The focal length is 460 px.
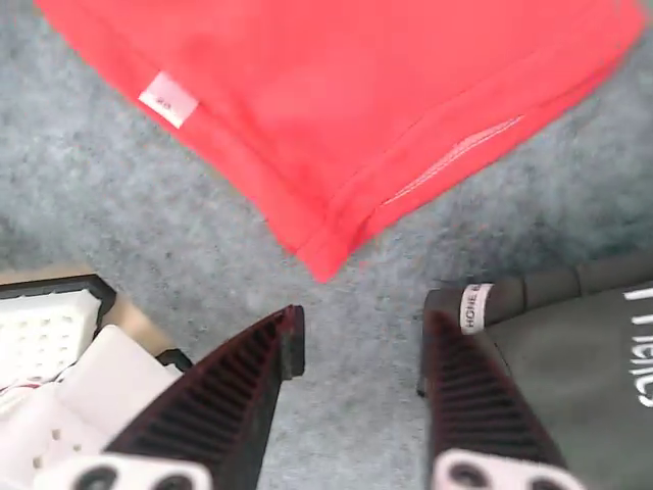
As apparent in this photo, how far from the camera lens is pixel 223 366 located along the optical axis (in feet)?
0.338

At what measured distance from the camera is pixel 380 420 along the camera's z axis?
250mm

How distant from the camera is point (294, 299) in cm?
21.8

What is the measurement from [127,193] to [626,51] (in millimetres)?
202

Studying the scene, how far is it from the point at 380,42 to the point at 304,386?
168mm

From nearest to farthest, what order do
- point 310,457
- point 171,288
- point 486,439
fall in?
point 486,439 → point 171,288 → point 310,457

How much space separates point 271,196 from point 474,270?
0.097m

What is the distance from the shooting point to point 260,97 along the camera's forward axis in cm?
17.4

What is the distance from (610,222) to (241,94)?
0.529 feet

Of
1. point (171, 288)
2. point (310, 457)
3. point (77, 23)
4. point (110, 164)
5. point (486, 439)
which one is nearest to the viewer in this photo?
point (486, 439)

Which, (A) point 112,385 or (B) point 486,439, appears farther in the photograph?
(A) point 112,385

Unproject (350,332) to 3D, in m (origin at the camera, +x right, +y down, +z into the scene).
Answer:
(0.007, 0.043, 0.225)

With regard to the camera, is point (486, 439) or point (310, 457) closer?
point (486, 439)

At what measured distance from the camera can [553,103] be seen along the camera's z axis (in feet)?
0.571

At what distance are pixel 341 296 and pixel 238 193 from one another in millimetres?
67

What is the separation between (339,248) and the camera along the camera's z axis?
198 millimetres

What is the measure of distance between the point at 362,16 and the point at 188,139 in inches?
3.12

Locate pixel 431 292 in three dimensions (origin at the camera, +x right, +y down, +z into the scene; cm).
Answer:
(4.1, 2.0, 20.0)

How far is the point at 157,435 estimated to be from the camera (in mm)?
82

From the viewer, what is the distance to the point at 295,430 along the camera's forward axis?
0.838ft

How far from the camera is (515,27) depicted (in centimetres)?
16.2

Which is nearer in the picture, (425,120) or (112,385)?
(425,120)

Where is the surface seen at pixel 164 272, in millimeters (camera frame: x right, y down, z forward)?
(-79, 12, 211)
